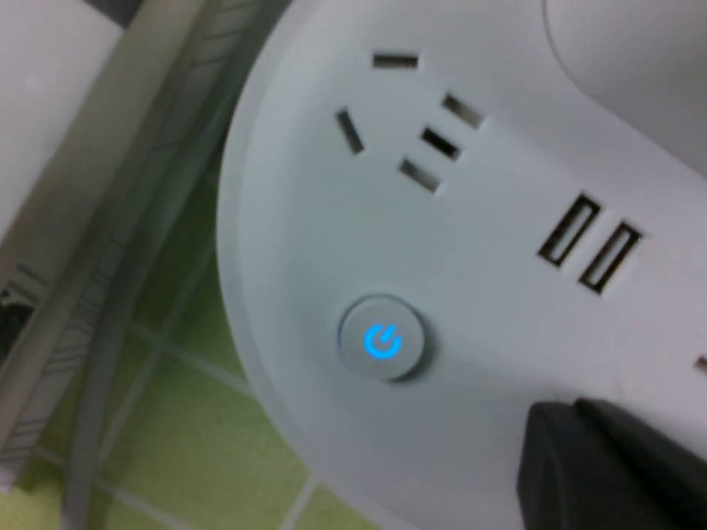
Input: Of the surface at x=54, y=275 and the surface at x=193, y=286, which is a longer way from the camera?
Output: the surface at x=193, y=286
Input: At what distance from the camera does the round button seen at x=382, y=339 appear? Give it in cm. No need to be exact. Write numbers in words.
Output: twelve centimetres
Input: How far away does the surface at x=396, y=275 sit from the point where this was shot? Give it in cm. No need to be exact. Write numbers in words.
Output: twelve centimetres
